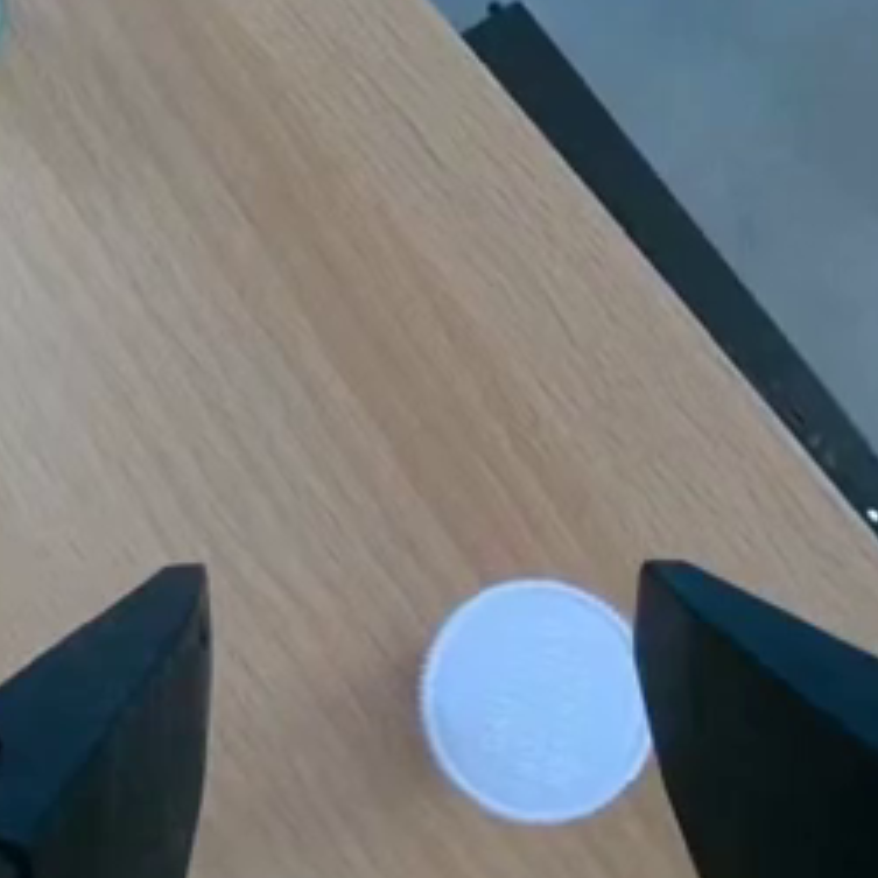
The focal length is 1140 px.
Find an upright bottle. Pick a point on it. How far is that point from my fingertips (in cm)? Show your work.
Where the fingertips would meet: pixel (445, 608), depth: about 10.9 cm
Upright bottle: pixel (536, 704), depth: about 12.6 cm
Ahead = object depth - fingertip depth = 12.6 - 10.9 = 1.7 cm
Right of the fingertips: about 1.2 cm
Down from the fingertips: about 1.4 cm
Straight-line distance = sqrt(ahead^2 + right^2 + down^2) = sqrt(1.7^2 + 1.2^2 + 1.4^2) = 2.5 cm
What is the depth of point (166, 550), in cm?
19.4
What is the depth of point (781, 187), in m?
1.21
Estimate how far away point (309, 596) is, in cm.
19.2
